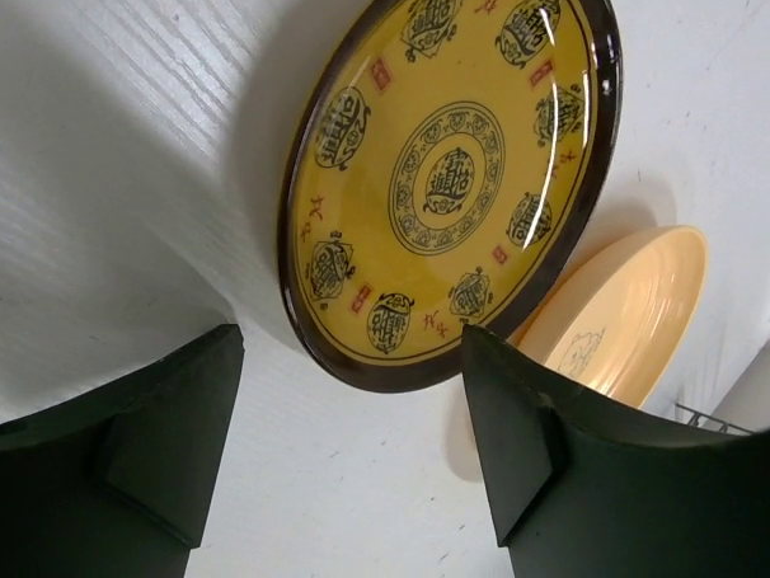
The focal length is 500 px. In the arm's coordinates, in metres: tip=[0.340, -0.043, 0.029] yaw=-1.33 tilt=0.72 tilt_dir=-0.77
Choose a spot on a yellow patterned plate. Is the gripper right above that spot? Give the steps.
Yellow patterned plate: at (452, 151)
Where the gripper would land: (328, 318)
Error right in the image ≈ 0.054 m
Error up in the image ≈ 0.042 m
Image right, in the arm's axes = (cos(yaw), sin(yaw)) = (cos(-1.33), sin(-1.33)) = (0.238, -0.971)
Image up, in the arm's axes = (-sin(yaw), cos(yaw)) = (0.971, 0.238)
Move = error right · image right + error up · image up = 0.054 · (0.238, -0.971) + 0.042 · (0.971, 0.238) = (0.054, -0.042) m
New position = tip + move = (0.340, -0.043) + (0.054, -0.042) = (0.394, -0.085) m
Length of the move = √(0.054² + (-0.042)²) = 0.068 m
Lined up (within 0.02 m)? 0.068 ≥ 0.02, so no
